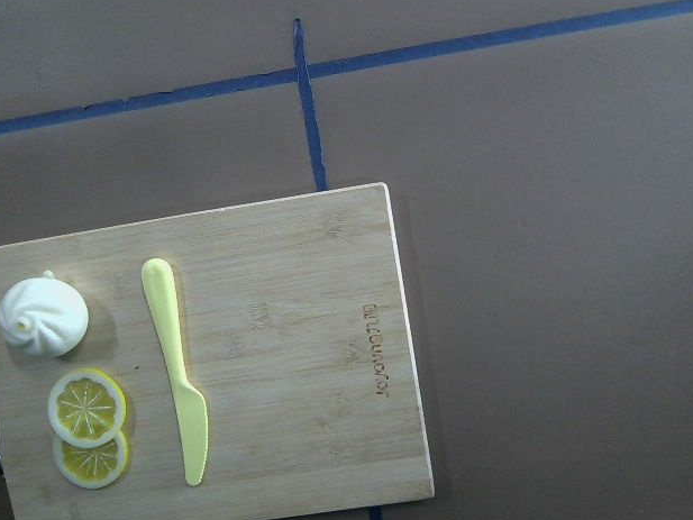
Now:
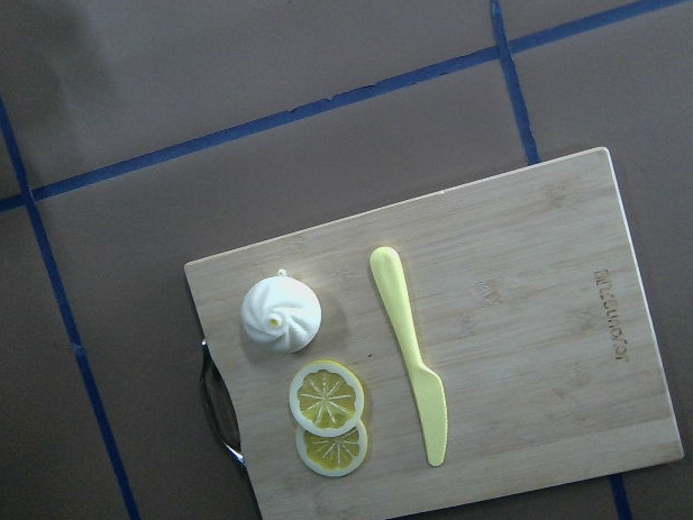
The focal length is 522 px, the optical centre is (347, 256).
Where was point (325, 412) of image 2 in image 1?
[83, 422]
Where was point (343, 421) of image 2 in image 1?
[101, 433]
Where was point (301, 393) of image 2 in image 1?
[61, 400]
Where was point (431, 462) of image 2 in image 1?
[189, 481]
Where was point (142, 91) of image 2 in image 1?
out of view
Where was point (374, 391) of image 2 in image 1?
[138, 404]
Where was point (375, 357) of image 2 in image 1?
[142, 370]
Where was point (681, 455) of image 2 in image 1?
[431, 494]
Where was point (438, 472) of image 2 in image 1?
[196, 492]
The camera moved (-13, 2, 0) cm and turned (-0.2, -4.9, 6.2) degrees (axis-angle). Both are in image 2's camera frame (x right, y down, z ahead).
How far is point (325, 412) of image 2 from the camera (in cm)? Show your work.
In image 1: (83, 422)
Lens distortion: small
Corrected for the turn = (83, 422) rotated by (0.2, 4.9, -6.2) degrees = (155, 438)
Parallax in x = 155 − 325 = -170 px
Pixels from centre = 155 − 347 = -192 px
Depth = (focal length × move right − pixels from centre × move ahead) / parallax = (522 × (-13) − (-192) × 0) / (-170) = (-6786 − 0) / (-170) = -6786 / (-170) = 39.9 cm
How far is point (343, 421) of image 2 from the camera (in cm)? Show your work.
In image 1: (101, 433)
Lens distortion: small
Corrected for the turn = (101, 433) rotated by (0.2, 4.9, -6.2) degrees = (173, 447)
Parallax in x = 173 − 343 = -170 px
Pixels from centre = 173 − 347 = -174 px
Depth = (focal length × move right − pixels from centre × move ahead) / parallax = (522 × (-13) − (-174) × 0) / (-170) = (-6786 − 0) / (-170) = -6786 / (-170) = 39.9 cm
